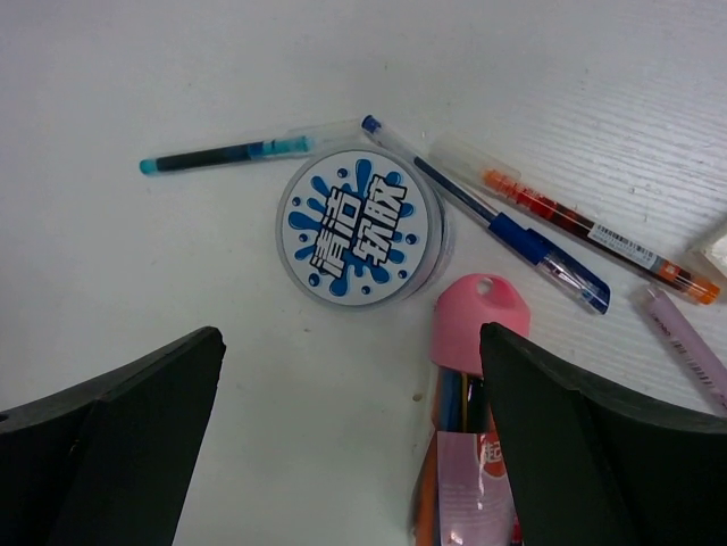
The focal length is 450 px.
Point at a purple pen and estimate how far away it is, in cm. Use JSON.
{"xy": [695, 353], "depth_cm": 19.4}
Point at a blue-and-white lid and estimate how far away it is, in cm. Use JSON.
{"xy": [359, 218], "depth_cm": 17.0}
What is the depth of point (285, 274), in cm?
25.4
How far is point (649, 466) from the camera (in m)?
0.060
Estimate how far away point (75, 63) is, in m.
0.292
